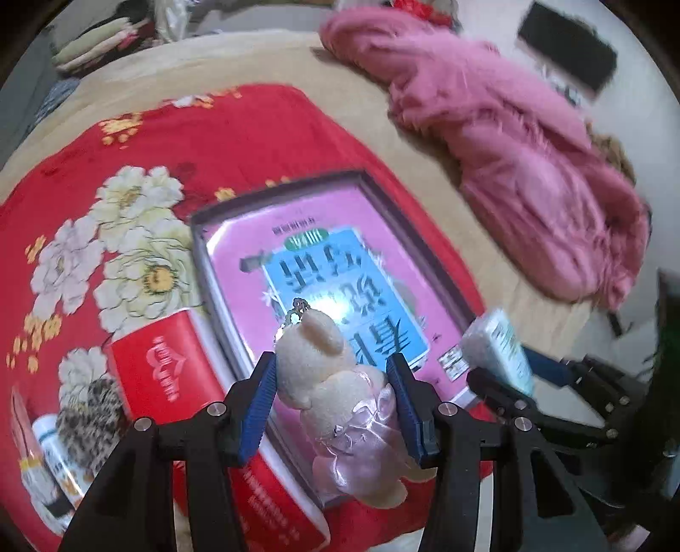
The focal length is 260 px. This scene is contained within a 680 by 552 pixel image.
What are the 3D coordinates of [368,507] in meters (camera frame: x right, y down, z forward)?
(0.029, 0.194, 0.173)

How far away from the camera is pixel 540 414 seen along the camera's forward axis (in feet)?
0.30

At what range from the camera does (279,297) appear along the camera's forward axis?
24.8 cm

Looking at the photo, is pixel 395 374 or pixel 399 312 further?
pixel 399 312

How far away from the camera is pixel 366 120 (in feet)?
1.53

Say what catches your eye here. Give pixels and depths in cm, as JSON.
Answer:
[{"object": "red floral blanket", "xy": [140, 140], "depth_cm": 30.4}, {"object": "red carton", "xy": [170, 382], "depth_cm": 12.4}, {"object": "shallow pink-lined box tray", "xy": [200, 238], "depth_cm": 24.3}, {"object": "cream plush bear keychain", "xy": [336, 391], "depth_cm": 10.1}]

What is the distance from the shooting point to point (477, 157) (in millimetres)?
354

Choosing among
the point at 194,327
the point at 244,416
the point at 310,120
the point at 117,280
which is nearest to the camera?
the point at 244,416

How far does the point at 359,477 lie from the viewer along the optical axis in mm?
92

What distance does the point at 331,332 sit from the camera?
0.11 meters

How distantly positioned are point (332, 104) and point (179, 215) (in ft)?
1.37

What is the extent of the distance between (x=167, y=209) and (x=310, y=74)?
60.2 cm

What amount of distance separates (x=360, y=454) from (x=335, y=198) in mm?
289

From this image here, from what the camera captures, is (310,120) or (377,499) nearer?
(377,499)

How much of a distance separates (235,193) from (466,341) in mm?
300

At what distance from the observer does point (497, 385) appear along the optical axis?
12.6 cm

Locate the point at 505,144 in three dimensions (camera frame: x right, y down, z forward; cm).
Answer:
(27.6, -23.7, 31.0)

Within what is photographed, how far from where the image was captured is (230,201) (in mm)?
256
